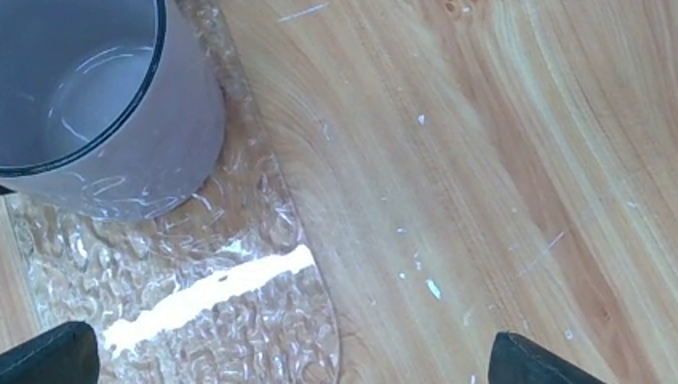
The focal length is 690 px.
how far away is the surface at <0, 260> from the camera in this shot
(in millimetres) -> Close to 294 millimetres.
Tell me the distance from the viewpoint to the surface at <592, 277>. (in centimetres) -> About 26.6 centimetres.
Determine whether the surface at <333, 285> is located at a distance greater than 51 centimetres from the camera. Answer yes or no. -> no
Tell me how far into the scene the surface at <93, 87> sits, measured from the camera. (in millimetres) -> Roughly 296 millimetres.
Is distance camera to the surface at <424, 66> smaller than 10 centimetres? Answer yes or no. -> no
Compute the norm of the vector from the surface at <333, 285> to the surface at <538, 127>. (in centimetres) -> Straight line: 10.4 centimetres.
